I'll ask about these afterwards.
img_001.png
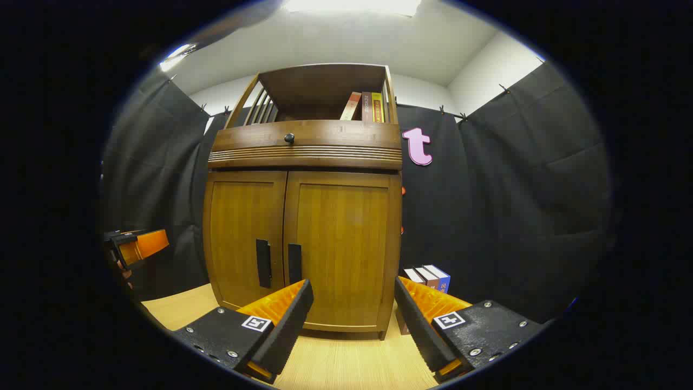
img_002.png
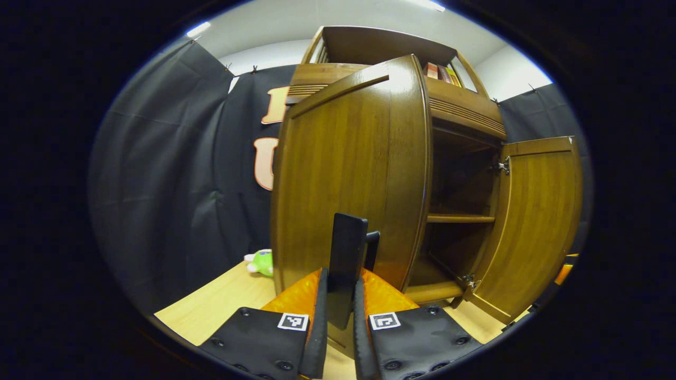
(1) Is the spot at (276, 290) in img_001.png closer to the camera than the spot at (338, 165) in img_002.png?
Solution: no
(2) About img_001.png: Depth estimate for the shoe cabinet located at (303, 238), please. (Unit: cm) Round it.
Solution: ~40 cm
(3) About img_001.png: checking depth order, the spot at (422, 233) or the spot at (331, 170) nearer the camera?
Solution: the spot at (331, 170)
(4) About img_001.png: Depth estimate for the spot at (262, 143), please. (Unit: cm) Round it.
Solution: ~42 cm
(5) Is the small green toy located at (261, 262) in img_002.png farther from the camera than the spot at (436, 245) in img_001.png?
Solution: no
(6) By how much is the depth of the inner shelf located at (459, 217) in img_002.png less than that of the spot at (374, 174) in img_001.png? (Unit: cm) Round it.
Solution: 11 cm
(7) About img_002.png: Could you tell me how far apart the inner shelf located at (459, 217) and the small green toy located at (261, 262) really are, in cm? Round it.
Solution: ~64 cm
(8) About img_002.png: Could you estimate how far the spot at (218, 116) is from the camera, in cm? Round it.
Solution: ~75 cm
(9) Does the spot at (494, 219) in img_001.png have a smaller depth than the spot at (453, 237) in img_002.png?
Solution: no
